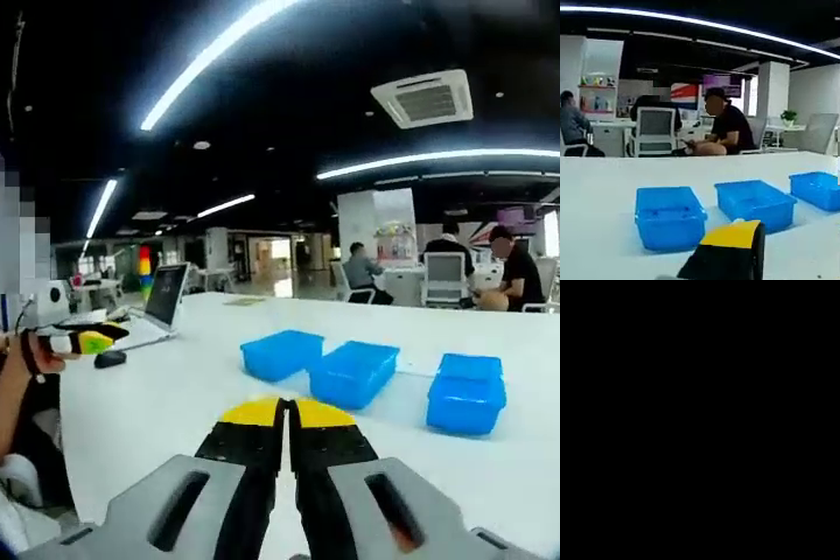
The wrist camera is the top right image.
Find the depth of the point at (593, 103). (in feet) Just the number.
12.1

I need to know: is the point at (722, 253) over 0.1 ft from the camera?
Yes.

Need to know the nearer one: the point at (815, 66) or the point at (751, 140).
point at (751, 140)

